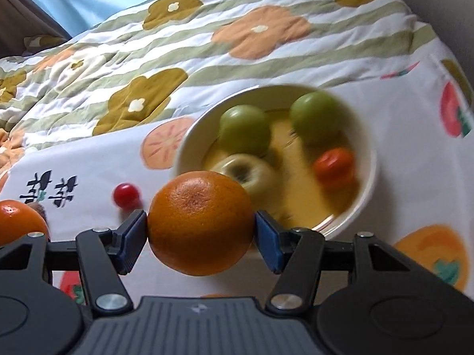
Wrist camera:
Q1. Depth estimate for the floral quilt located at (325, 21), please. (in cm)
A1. 74.1 cm

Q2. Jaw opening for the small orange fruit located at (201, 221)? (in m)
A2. 0.047 m

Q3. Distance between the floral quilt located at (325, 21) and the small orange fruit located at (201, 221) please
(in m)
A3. 0.818 m

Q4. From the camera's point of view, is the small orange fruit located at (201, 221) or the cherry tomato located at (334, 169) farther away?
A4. the cherry tomato

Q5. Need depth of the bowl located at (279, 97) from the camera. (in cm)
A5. 33.2 cm

